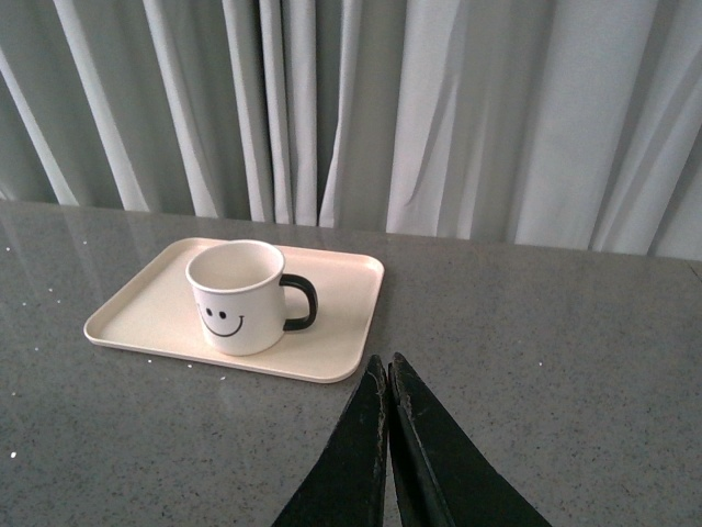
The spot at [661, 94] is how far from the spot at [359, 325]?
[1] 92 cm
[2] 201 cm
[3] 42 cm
[3]

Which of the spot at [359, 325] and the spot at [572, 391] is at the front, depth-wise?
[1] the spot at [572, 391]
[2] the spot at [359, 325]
[1]

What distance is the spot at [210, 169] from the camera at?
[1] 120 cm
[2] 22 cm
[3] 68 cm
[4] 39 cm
[3]

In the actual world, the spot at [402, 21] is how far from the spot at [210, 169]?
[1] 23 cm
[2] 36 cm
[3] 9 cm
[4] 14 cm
[2]

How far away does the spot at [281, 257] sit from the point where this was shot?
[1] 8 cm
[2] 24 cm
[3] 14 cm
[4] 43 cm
[4]

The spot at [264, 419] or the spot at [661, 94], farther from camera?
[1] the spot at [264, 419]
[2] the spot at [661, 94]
[2]

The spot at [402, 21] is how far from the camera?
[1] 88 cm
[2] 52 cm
[2]

